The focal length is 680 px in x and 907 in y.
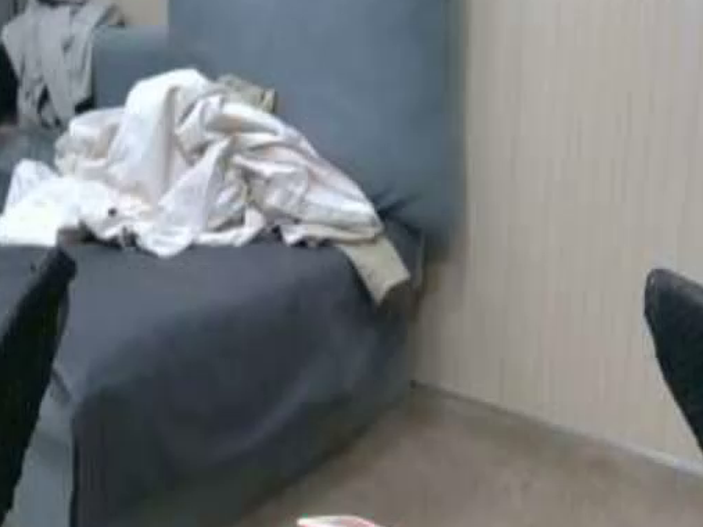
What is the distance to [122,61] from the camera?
151.3 centimetres

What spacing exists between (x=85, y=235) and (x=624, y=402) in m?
0.890

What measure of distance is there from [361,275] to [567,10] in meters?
0.453

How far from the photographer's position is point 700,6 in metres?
0.999

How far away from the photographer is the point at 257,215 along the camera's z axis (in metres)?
1.083

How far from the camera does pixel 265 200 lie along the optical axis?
3.538 ft

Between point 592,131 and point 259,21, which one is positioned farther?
point 259,21

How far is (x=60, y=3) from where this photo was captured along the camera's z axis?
1.728 m

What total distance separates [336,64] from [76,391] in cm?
65.7

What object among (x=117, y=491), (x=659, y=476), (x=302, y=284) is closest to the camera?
(x=117, y=491)

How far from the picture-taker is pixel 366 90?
116.4 centimetres

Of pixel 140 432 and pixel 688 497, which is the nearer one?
pixel 140 432

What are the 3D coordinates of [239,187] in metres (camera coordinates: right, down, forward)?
(-0.183, -0.090, 1.089)

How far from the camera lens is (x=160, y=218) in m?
1.062

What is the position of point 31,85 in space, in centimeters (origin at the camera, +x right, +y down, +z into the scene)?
(-80.9, -33.6, 167.2)

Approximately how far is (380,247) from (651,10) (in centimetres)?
47.7

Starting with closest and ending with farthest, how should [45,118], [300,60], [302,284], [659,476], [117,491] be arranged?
[117,491] → [302,284] → [659,476] → [300,60] → [45,118]

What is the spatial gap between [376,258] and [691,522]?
0.532 meters

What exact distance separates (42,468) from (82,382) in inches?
7.49

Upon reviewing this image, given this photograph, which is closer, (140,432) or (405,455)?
(140,432)

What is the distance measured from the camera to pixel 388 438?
1.175m

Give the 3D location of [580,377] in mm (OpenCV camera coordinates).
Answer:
(386, 148, 1170)

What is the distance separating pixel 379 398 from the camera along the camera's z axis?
121.3 centimetres
